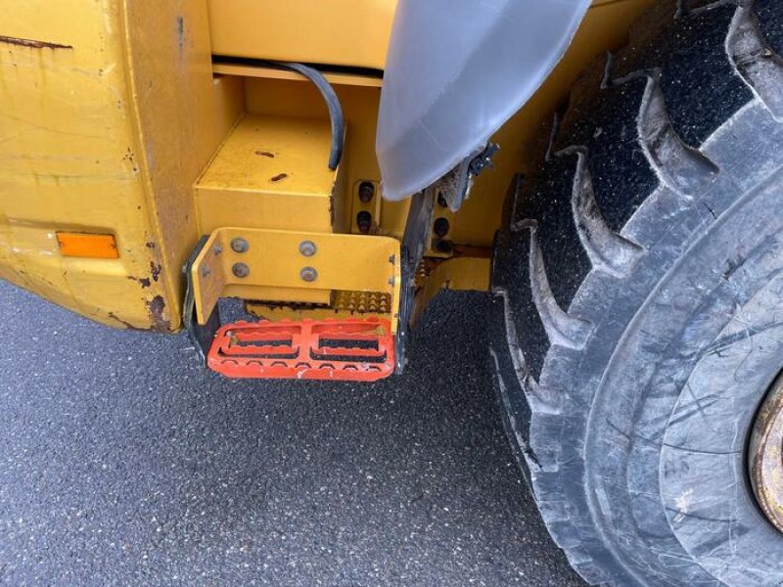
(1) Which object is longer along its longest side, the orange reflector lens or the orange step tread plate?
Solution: In the comparison of the orange reflector lens and the orange step tread plate, the larger is the orange step tread plate.
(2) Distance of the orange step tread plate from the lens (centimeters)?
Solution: Judging by eye, the orange step tread plate is 178 centimetres from the camera.
